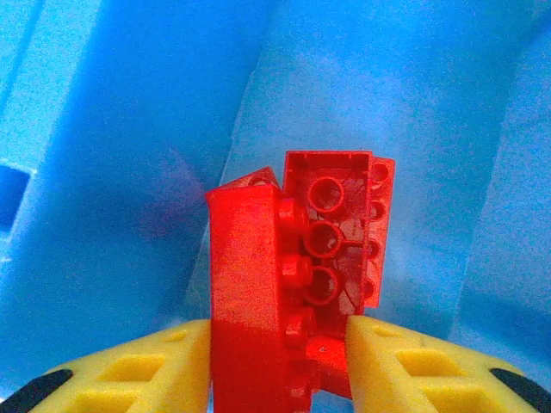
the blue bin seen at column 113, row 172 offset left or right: 39mm to the left.
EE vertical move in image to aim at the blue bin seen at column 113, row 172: Up.
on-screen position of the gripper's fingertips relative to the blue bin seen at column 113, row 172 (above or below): Below.
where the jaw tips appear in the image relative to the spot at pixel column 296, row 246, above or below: Below.
